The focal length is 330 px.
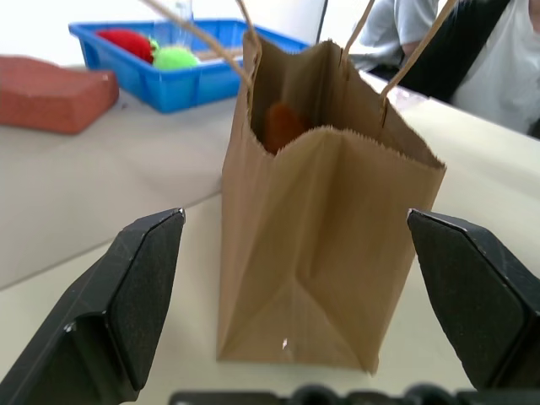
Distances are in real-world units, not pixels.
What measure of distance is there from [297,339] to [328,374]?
2.6cm

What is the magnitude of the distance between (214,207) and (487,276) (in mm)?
253

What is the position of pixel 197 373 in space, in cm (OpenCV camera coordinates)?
(-3.9, 9.4, 18.2)

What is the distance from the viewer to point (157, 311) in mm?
78

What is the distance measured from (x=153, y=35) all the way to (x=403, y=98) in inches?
19.69

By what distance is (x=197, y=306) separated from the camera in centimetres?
21.7

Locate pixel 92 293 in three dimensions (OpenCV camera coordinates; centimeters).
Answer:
(-3.2, 1.7, 6.1)

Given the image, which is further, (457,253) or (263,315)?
(263,315)

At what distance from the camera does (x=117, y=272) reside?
65mm

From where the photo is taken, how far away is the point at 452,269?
0.265 feet

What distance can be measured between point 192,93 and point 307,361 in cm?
37.3

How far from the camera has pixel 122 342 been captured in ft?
0.20

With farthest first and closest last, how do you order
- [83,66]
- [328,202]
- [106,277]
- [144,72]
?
[83,66] > [144,72] > [328,202] > [106,277]

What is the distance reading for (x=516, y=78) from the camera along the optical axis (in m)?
0.79

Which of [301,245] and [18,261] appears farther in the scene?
[18,261]

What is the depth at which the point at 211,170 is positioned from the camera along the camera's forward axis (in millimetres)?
352

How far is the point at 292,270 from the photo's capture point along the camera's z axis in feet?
0.61

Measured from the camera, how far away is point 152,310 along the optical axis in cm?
7.5

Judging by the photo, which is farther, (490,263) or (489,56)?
(489,56)

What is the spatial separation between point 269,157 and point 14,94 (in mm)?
345

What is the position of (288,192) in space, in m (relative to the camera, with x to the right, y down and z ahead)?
(0.009, -0.005, 0.147)

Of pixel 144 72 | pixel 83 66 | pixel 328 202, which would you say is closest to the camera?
pixel 328 202

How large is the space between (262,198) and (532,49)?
953 mm
